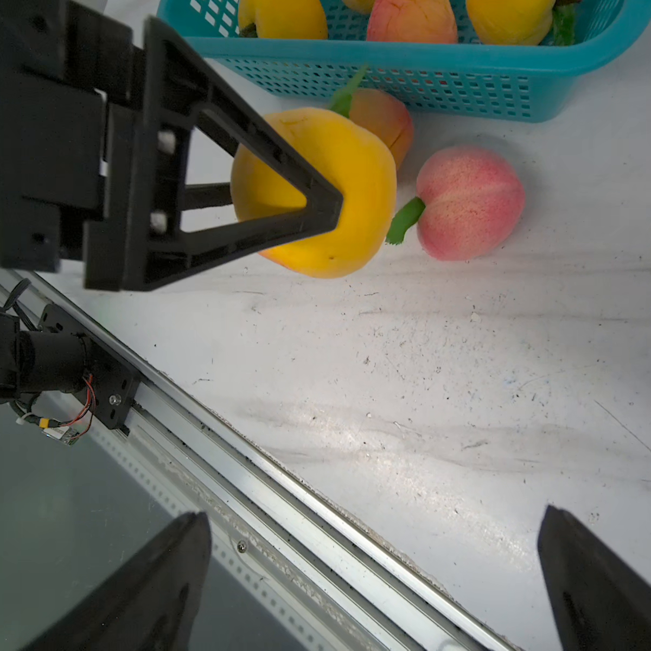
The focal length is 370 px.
To grasp the pink peach seen at (467, 186), what opening width is needed, in mm?
65 mm

quick check: the green leaf seen at (409, 213) or the turquoise basket seen at (420, 66) closer to cam?
the turquoise basket

What's the camera's distance to the pink peach seen at (467, 186), in mm?
230 mm

